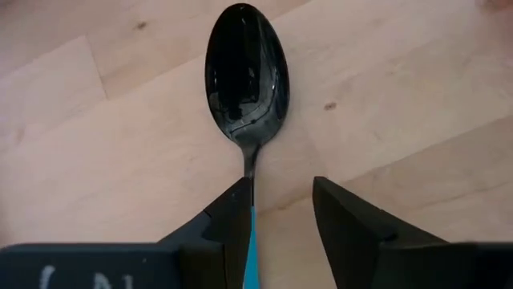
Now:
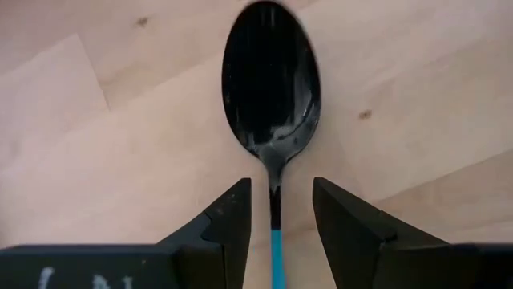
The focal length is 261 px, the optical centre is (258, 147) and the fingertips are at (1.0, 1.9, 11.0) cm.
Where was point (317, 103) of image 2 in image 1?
[286, 94]
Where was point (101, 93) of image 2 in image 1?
[101, 87]
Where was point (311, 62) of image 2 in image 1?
[280, 58]
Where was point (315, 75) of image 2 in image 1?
[284, 71]
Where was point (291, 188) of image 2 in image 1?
[264, 170]
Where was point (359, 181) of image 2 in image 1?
[326, 163]
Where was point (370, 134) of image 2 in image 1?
[335, 123]
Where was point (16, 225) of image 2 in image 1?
[15, 210]
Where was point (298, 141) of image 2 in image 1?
[270, 129]
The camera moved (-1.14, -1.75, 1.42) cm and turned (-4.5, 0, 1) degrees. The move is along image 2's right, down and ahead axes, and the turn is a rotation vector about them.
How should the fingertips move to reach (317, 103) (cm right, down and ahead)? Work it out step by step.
Match in image 1: (286, 94)
Lens distortion: small
Corrected for the turn = (286, 94) rotated by (4.5, 0, -1) degrees = (285, 72)
Disparity in x = 285 - 317 = -32 px
Pixels from centre = 285 - 258 = 27 px
Depth = (focal length * move right - pixels from centre * move ahead) / disparity = (261 * (-1.14) - 27 * 1.42) / (-32) = (-297.54 - 38.34) / (-32) = -335.88 / (-32) = 10.5 cm
Right of the camera = (x - centre x) * depth / focal length = (317 - 258) * 10.5 / 261 = 2.4 cm
Down from the camera = (y - centre y) * depth / focal length = (103 - 147) * 10.5 / 261 = -1.8 cm
From the fingertips = (right, down, depth) - fingertips = (2.4, -1.8, 10.5) - (1.0, 1.9, 11.0) = (1.4, -3.7, -0.5) cm
Between the fingers? no
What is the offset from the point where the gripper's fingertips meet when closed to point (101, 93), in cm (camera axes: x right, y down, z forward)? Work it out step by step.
Match in image 1: (101, 87)
Lens distortion: small
Corrected for the turn = (101, 87) rotated by (4.5, 0, -1) degrees = (96, 68)
Disparity in y = 68 - 93 = -25 px
Pixels from centre = 68 - 147 = -79 px
Depth = (focal length * move down - pixels from centre * move ahead) / disparity = (261 * (-1.75) - (-79) * 1.42) / (-25) = (-456.75 - (-112.18)) / (-25) = -344.57 / (-25) = 13.8 cm
Right of the camera = (x - centre x) * depth / focal length = (101 - 258) * 13.8 / 261 = -8.3 cm
Down from the camera = (y - centre y) * depth / focal length = (93 - 147) * 13.8 / 261 = -2.9 cm
From the fingertips = (right, down, depth) - fingertips = (-8.3, -2.9, 13.8) - (1.0, 1.9, 11.0) = (-9.3, -4.8, 2.8) cm
Between the fingers? no
